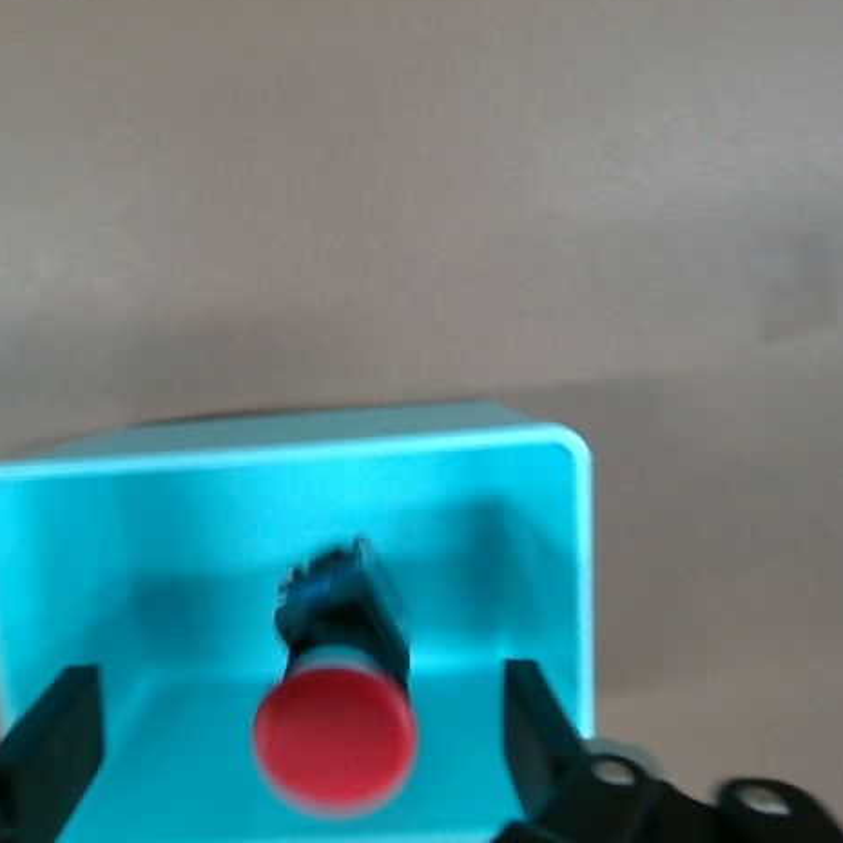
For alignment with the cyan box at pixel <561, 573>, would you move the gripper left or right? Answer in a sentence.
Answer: The cyan box at pixel <561, 573> lies to the gripper's right.
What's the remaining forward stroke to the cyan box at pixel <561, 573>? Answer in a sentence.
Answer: The approach depth from the fingertips to the cyan box at pixel <561, 573> is about 1.3 centimeters.
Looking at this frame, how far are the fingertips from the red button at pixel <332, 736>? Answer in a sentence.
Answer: From the end effector fingertips to the red button at pixel <332, 736> it is 1.4 centimeters.
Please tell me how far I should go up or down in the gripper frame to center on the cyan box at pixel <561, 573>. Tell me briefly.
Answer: The gripper should go 2.2 centimeters up.
